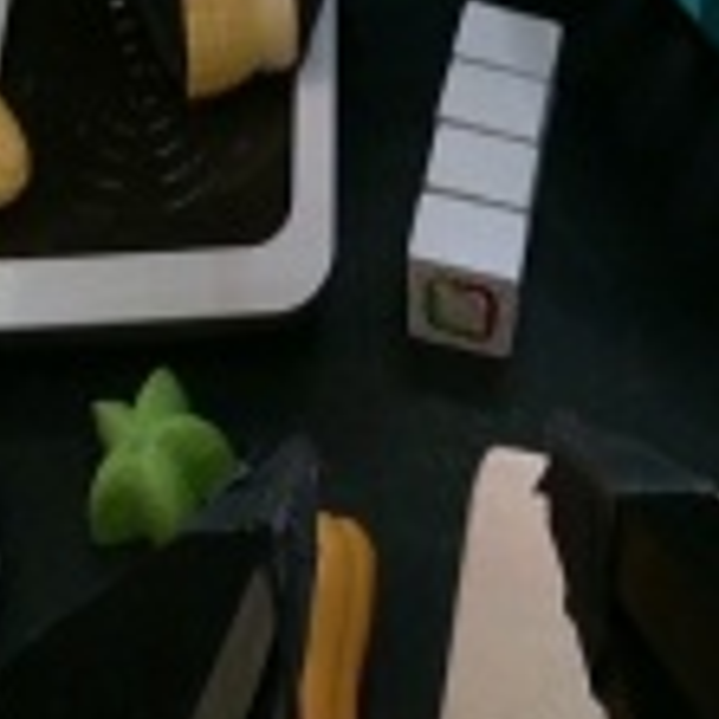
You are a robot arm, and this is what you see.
camera to the spot at <346, 443> distance pls
(Unit: cm) Format: JSON Answer: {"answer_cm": 36.0}
In three-dimensional space, how far apart are the spot at <152, 80> and the spot at <346, 443>, in cm? Format: JSON Answer: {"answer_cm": 13.2}
Can you tell if the spot at <540, 631> is closer to the camera than the spot at <93, 223>? Format: JSON Answer: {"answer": true}
Camera distance of the spot at <210, 113>, in cm? Format: JSON Answer: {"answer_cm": 38.7}
Tell me the distance from the camera to the spot at <443, 314>. (Unit: cm) Format: JSON Answer: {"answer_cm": 36.1}
Checking: how far is the spot at <683, 424> from my camera right now, in cm? Format: JSON Answer: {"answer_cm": 35.6}
What is the distance between the spot at <540, 631> and the spot at <93, 223>, measured point to point, in cm? Format: JSON Answer: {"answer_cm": 21.6}
